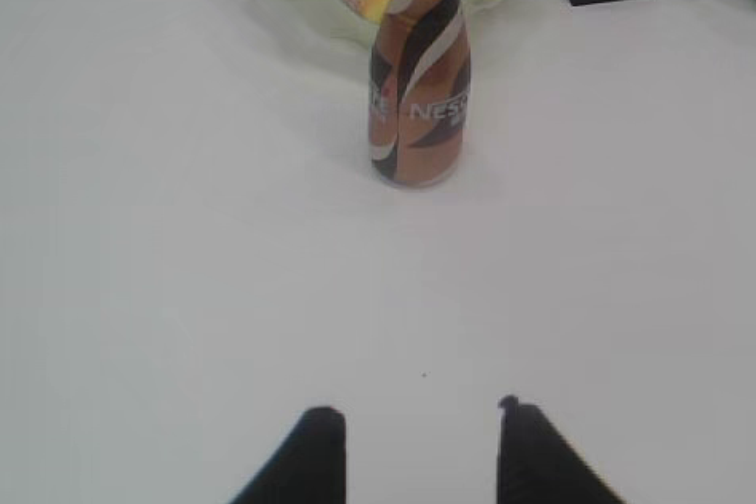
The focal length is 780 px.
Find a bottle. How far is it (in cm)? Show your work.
Pixel: (423, 50)
Edge pixels: (377, 41), (468, 44)
Size in the image = sqrt((468 - 377)**2 + (44 - 41)**2) = 91 px
True size ~ 4.8 cm
Depth = focal length * true size / size in the image = 780 * 4.8 / 91 = 41.1 cm
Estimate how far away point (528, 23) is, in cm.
58.8
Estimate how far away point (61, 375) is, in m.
0.39
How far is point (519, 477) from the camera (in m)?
0.10
